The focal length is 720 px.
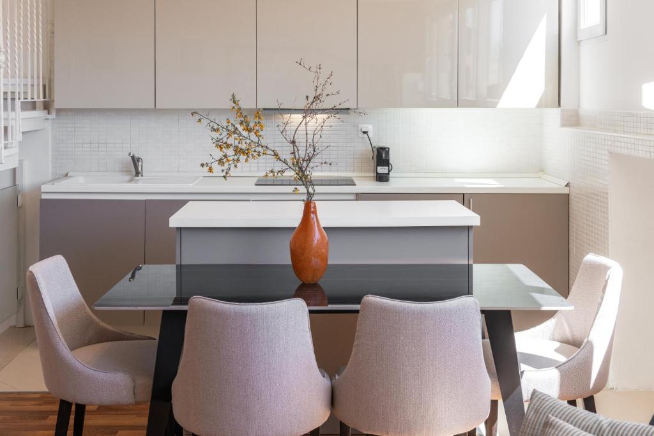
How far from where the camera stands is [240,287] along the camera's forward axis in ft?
8.38

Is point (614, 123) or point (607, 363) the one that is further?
point (614, 123)

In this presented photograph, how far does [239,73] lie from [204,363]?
2.97m

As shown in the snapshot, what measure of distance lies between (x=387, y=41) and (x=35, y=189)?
264 centimetres

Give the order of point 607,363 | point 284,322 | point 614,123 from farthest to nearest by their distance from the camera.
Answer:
point 614,123
point 607,363
point 284,322

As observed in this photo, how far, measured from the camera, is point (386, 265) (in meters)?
2.93

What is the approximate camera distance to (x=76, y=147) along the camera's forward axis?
5.16m

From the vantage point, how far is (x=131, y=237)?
461 cm

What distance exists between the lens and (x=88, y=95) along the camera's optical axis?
15.6 feet

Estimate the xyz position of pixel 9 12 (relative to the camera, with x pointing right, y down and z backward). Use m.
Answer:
(-2.00, -1.30, -4.56)

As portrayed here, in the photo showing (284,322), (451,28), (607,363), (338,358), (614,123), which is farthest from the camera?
(451,28)

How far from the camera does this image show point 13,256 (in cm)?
494

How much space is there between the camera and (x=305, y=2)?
4.71 m

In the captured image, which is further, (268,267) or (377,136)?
(377,136)

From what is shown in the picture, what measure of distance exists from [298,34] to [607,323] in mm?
2910

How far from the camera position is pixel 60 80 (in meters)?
4.73

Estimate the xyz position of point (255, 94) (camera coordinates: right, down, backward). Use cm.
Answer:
(-47, -81, -477)

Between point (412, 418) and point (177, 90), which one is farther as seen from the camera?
point (177, 90)

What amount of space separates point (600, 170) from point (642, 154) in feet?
1.90

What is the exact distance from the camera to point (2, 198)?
15.4 feet

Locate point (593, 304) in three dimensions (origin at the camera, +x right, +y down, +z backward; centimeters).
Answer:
(102, 33, -277)

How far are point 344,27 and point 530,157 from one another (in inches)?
64.3

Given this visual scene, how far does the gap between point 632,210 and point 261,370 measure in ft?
8.23
